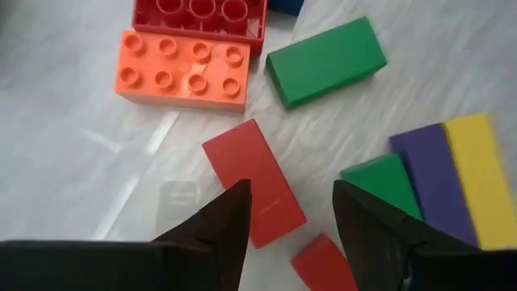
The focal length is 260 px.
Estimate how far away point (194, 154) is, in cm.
14.7
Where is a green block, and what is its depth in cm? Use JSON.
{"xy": [338, 56], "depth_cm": 14.1}
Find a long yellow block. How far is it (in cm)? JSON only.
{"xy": [471, 137], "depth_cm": 14.4}
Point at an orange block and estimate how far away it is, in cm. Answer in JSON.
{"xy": [178, 71], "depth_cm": 12.8}
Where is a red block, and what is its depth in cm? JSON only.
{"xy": [237, 150], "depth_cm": 12.6}
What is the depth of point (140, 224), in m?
0.141
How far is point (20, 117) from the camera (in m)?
0.140
